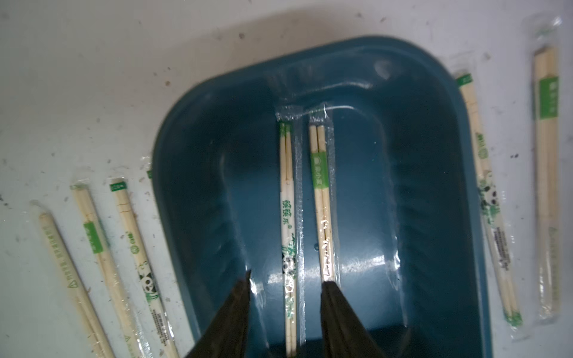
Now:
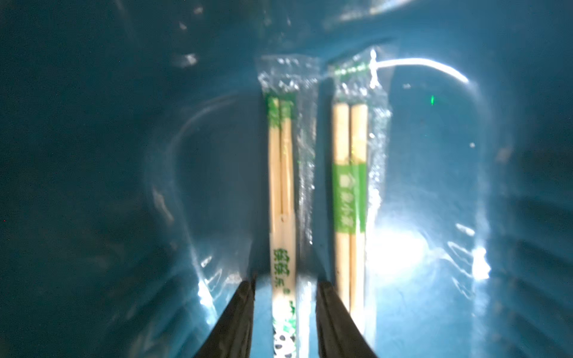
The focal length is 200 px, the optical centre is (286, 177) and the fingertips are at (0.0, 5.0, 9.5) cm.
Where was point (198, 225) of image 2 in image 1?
[239, 190]
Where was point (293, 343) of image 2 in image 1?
[294, 264]
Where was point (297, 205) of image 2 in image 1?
[294, 175]
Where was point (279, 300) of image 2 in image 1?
[285, 232]
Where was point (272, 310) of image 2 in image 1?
[281, 241]
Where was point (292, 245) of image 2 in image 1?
[292, 198]
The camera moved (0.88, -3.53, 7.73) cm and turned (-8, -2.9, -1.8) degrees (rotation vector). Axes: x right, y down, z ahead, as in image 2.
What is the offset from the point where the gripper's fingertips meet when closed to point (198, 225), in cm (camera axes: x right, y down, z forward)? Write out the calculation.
Same point in image 1: (239, 190)
Lens distortion: small
Without the rotation = (239, 190) rotated by (8, 2.9, 1.8) degrees = (250, 161)
Parallax in y = 161 - 225 = -64 px
Pixels from centre = 161 - 177 = -16 px
Depth = (focal length * move down - pixels from centre * move ahead) / parallax = (200 * (-3.53) - (-16) * 7.73) / (-64) = (-706 - (-123.68)) / (-64) = -582.32 / (-64) = 9.1 cm
Right of the camera ≈ -4.0 cm
Down from the camera ≈ 2.0 cm
From the fingertips = (right, down, depth) - fingertips = (-4.0, 2.0, 9.1) - (0.0, 5.0, 9.5) = (-4.0, -3.0, -0.4) cm
Would the fingertips close on that exact spot? no
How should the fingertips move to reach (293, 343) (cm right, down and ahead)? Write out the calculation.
Same point in image 1: (294, 264)
Lens distortion: small
Without the rotation = (294, 264) rotated by (8, 2.9, 1.8) degrees = (301, 233)
Parallax in y = 233 - 343 = -110 px
Pixels from centre = 233 - 177 = 56 px
Depth = (focal length * move down - pixels from centre * move ahead) / parallax = (200 * (-3.53) - 56 * 7.73) / (-110) = (-706 - 432.88) / (-110) = -1138.88 / (-110) = 10.4 cm
Right of the camera ≈ 0.4 cm
Down from the camera ≈ 8.1 cm
From the fingertips = (right, down, depth) - fingertips = (0.4, 8.1, 10.4) - (0.0, 5.0, 9.5) = (0.4, 3.1, 0.9) cm
Would the fingertips close on that exact spot? no
